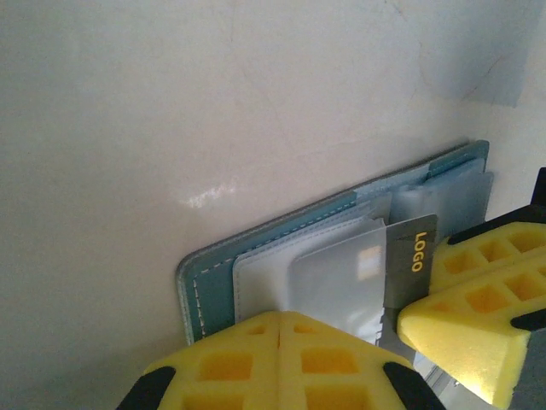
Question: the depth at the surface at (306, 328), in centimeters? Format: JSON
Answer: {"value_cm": 8.1}

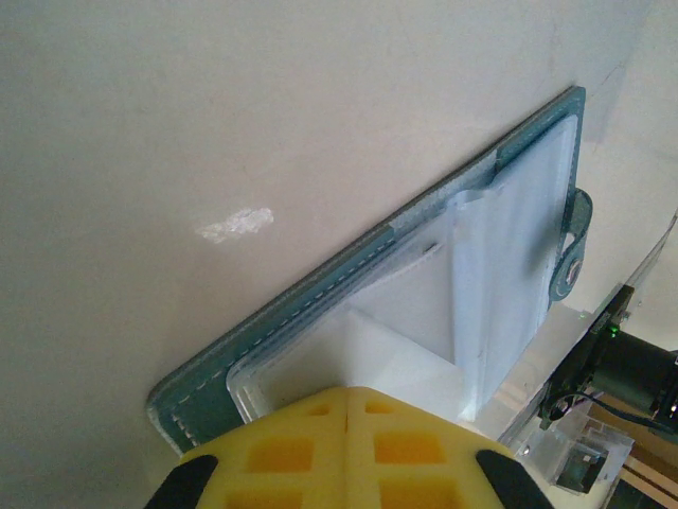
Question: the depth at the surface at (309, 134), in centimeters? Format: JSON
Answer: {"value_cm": 6.8}

